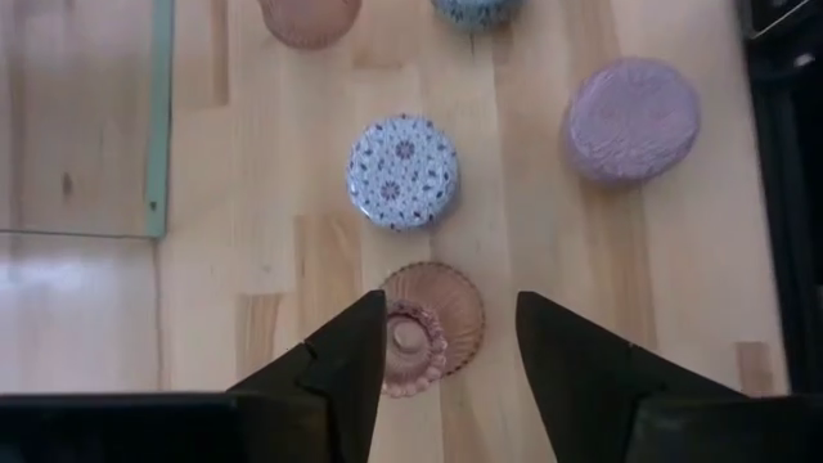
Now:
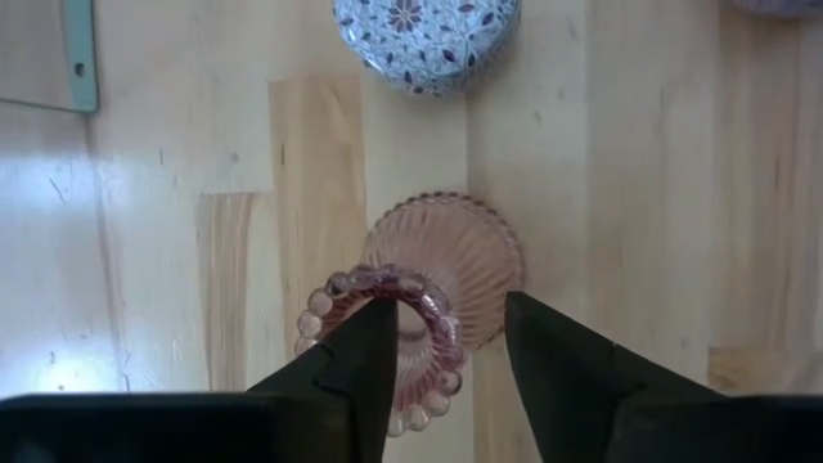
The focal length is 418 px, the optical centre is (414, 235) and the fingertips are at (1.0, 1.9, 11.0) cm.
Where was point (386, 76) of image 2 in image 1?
[379, 225]
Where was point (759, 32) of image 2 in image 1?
[605, 198]
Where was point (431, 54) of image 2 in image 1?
[406, 213]
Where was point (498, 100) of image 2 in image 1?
[451, 233]
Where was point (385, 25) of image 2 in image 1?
[378, 196]
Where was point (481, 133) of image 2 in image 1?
[441, 255]
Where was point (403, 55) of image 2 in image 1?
[389, 214]
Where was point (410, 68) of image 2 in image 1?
[394, 221]
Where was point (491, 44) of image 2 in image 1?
[442, 208]
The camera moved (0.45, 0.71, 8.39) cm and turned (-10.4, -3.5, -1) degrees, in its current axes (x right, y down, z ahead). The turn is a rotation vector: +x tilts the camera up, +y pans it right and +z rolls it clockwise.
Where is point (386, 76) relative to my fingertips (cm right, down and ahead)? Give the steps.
In image 1: (379, 225)
Lens distortion: small
Corrected for the turn = (379, 225) rotated by (10.4, 3.5, 1) degrees = (405, 148)
Shift in y = 148 - 76 = 72 px
Pixels from centre = 148 - 235 = -87 px
Depth = (focal length × move down - pixels from centre × move ahead) / shift = (418 × 0.71 - (-87) × 8.39) / 72 = (296.78 - (-729.93)) / 72 = 1026.71 / 72 = 14.3 cm
Right of the camera = (x - centre x) × depth / focal length = (386 - 414) × 14.3 / 418 = -1.0 cm
Down from the camera = (y - centre y) × depth / focal length = (76 - 235) × 14.3 / 418 = -5.4 cm
From the fingertips = (right, down, depth) - fingertips = (-1.0, -5.4, 14.3) - (1.0, 1.9, 11.0) = (-2.0, -7.3, 3.3) cm
Is that point where the fingertips would close? no
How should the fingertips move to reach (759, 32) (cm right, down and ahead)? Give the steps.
In image 1: (605, 198)
Lens distortion: small
Corrected for the turn = (605, 198) rotated by (10.4, 3.5, 1) degrees = (645, 121)
Shift in x = 645 - 759 = -114 px
Pixels from centre = 645 - 414 = 231 px
Depth = (focal length × move right - pixels from centre × move ahead) / shift = (418 × 0.45 - 231 × 8.39) / (-114) = (188.1 - 1938.09) / (-114) = -1749.99 / (-114) = 15.4 cm
Right of the camera ≈ 12.9 cm
Down from the camera ≈ -7.6 cm
From the fingertips = (right, down, depth) - fingertips = (12.9, -7.6, 15.4) - (1.0, 1.9, 11.0) = (11.9, -9.5, 4.4) cm
Is that point where the fingertips would close? no
